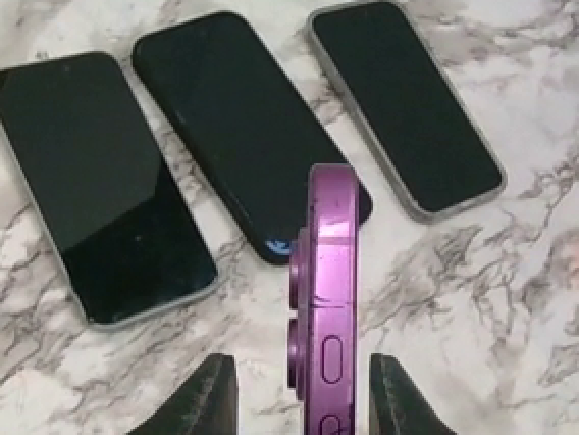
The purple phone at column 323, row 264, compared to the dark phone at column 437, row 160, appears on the left side in the image.
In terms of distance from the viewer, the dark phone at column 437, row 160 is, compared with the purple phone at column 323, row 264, farther.
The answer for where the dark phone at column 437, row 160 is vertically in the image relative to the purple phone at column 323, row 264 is up.
